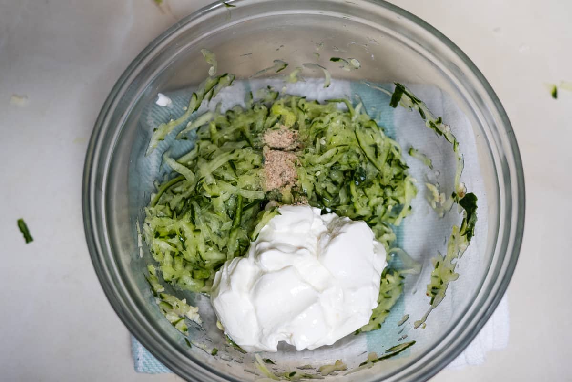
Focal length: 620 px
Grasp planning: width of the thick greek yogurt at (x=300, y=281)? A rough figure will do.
9 cm

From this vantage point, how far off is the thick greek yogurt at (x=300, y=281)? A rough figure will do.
32 cm

